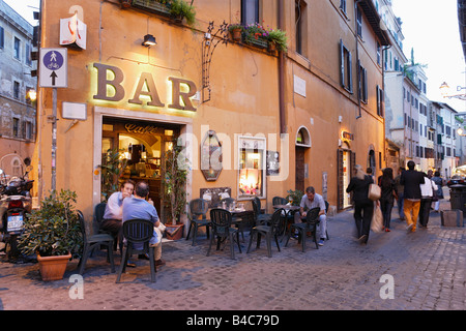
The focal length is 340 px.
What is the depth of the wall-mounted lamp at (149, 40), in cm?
684.8
